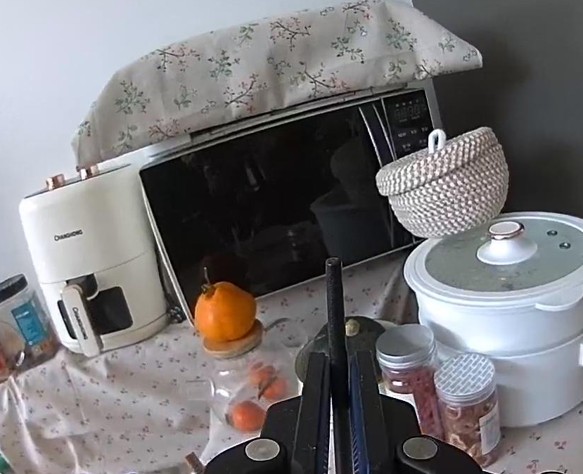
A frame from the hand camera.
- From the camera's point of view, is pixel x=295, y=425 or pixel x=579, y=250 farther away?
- Pixel x=579, y=250.
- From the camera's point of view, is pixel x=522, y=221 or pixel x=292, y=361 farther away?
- Pixel x=292, y=361.
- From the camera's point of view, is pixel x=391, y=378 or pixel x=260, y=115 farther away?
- Pixel x=260, y=115.
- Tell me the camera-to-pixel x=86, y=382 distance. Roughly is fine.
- 67 cm.
